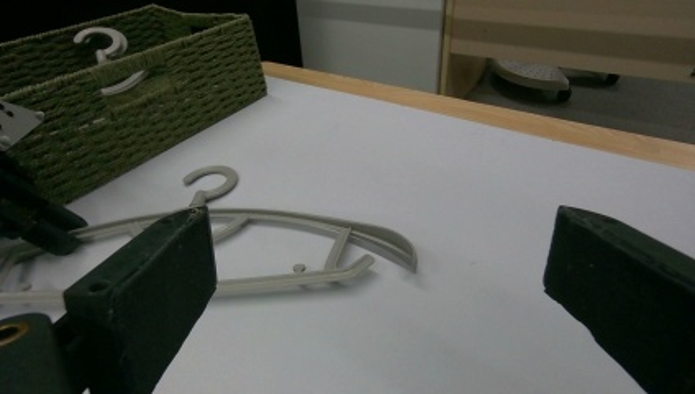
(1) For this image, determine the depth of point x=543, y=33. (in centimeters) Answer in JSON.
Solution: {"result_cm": 123.5}
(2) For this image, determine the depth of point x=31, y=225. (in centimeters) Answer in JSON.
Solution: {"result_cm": 30.7}
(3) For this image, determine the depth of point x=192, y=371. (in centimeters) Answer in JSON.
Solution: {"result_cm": 23.8}
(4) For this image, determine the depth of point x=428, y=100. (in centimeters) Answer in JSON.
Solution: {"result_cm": 52.8}
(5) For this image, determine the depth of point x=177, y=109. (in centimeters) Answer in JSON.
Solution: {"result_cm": 46.5}
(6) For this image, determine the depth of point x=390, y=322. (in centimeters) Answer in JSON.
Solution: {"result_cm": 25.5}
